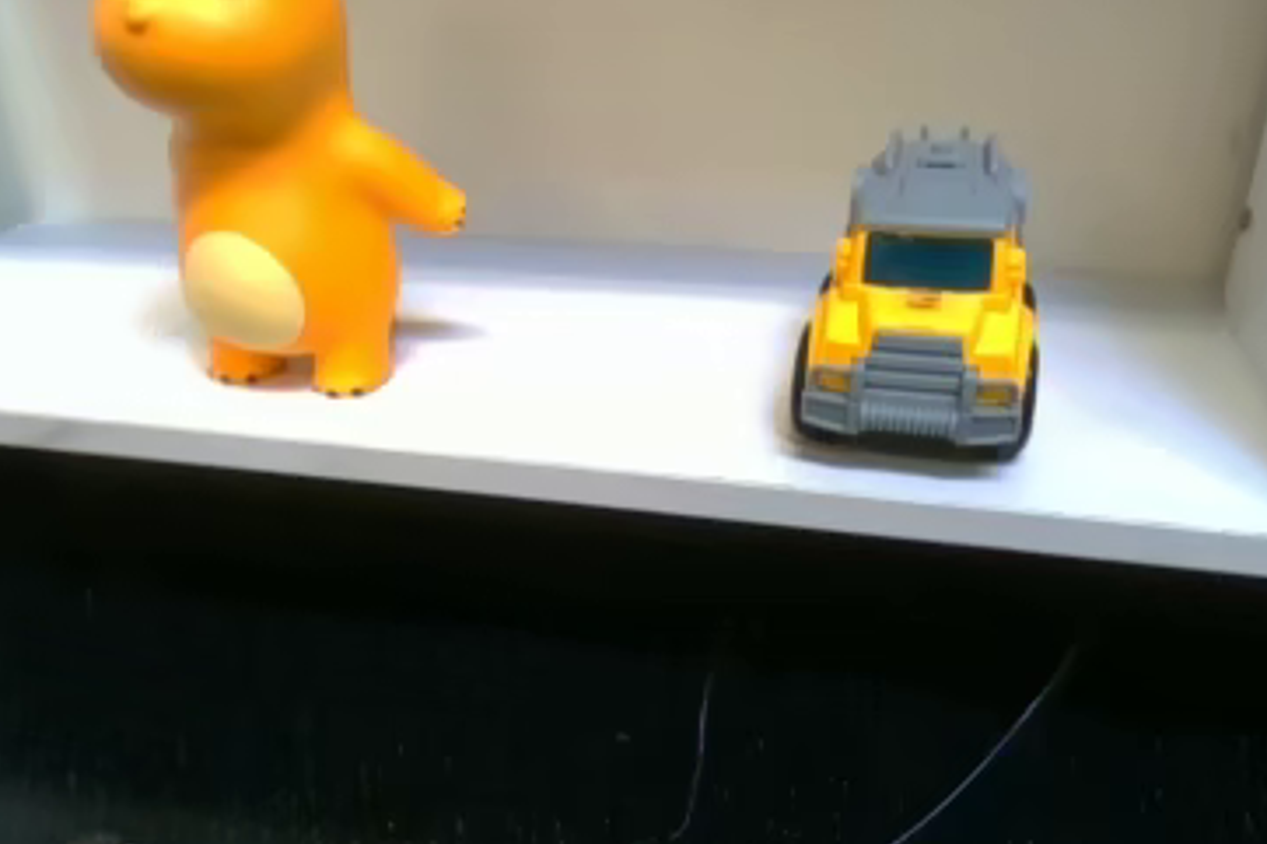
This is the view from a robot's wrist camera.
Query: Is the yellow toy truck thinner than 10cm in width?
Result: Yes.
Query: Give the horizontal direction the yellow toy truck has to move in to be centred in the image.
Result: left
